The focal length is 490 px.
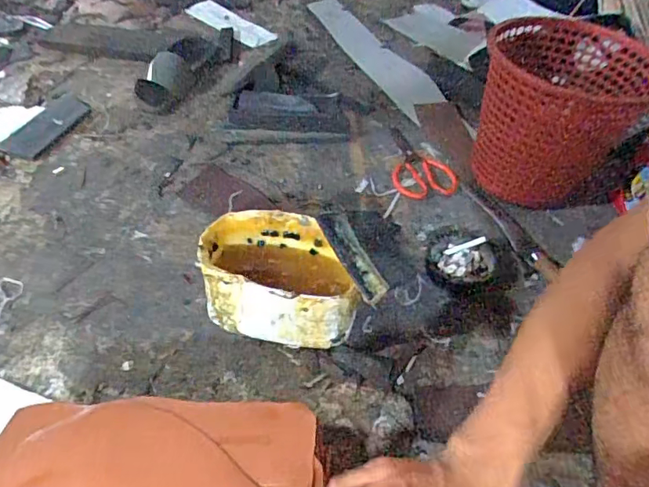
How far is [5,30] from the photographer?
1154 millimetres

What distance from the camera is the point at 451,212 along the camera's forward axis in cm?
83.6

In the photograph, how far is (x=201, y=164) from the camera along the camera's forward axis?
87.7 centimetres

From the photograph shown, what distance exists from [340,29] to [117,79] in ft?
1.723

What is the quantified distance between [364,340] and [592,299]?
0.320 meters

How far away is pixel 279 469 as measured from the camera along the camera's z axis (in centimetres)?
43.1

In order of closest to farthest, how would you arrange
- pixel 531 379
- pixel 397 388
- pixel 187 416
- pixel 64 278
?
pixel 531 379 → pixel 187 416 → pixel 397 388 → pixel 64 278

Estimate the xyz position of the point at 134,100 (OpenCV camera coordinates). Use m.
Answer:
(-0.387, -0.290, 0.976)

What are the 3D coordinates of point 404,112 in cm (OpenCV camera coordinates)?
(16.3, -26.8, 99.7)

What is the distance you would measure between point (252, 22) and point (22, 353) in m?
0.970

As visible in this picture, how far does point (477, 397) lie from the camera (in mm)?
620

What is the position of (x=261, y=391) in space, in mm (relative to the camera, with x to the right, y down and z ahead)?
(-79, 182, 616)

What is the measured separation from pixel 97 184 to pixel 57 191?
64 mm

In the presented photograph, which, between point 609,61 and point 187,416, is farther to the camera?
point 609,61

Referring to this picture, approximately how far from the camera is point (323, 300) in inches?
21.75

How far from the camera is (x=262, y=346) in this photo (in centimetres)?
63.8

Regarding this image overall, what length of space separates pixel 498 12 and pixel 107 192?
104.3 cm

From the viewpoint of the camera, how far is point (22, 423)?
0.457 meters

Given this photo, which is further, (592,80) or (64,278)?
(592,80)

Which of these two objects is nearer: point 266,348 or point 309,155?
point 266,348

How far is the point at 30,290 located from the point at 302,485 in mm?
493

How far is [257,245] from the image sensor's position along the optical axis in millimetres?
670

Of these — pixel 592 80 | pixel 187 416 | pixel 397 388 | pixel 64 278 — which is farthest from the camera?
pixel 592 80
